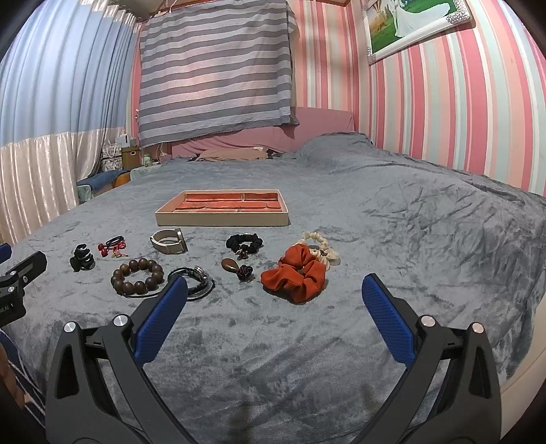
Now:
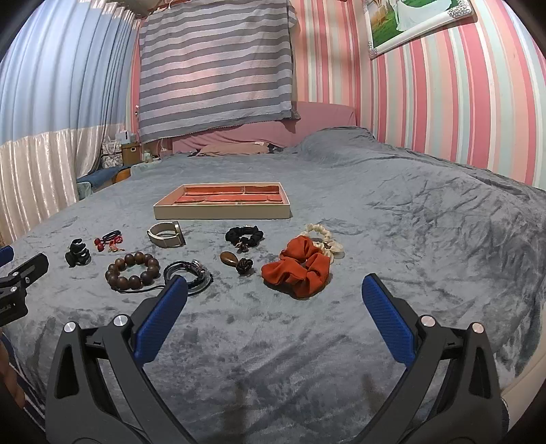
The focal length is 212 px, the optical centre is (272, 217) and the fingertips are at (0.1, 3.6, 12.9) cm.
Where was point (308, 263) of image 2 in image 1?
[305, 270]
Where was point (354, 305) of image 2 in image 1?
[348, 310]
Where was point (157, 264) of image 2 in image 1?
[161, 270]
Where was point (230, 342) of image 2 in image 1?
[232, 344]
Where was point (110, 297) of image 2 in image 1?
[116, 302]
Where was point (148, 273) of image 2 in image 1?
[153, 279]
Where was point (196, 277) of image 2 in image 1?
[199, 282]
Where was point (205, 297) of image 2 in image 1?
[208, 302]
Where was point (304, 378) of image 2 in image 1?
[300, 377]
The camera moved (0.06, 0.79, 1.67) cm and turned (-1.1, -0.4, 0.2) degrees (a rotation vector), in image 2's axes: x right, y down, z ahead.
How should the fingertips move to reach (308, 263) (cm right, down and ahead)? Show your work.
Same point in image 1: (305, 270)
Lens distortion: small
With the camera's turn undone = (305, 270) rotated by (1.1, 0.4, -0.2) degrees = (307, 266)
Disparity in y = 266 - 263 = 3 px, too small to triangulate
Depth by eye: about 28.3 cm
Right of the camera: about 5.0 cm
Down from the camera: about 6.3 cm
Offset = (right, down, depth) - fingertips = (5.0, 6.3, 28.3) - (0.1, 3.6, 12.9) = (4.9, 2.7, 15.4) cm
Would closing now pinch that exact spot? no
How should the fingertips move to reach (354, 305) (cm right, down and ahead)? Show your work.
Same point in image 1: (348, 310)
Lens distortion: too large to triangulate
Depth by eye: about 22.6 cm
Right of the camera: about 9.9 cm
Down from the camera: about 10.6 cm
Offset = (right, down, depth) - fingertips = (9.9, 10.6, 22.6) - (0.1, 3.6, 12.9) = (9.8, 7.0, 9.7) cm
Would closing now pinch that exact spot? no
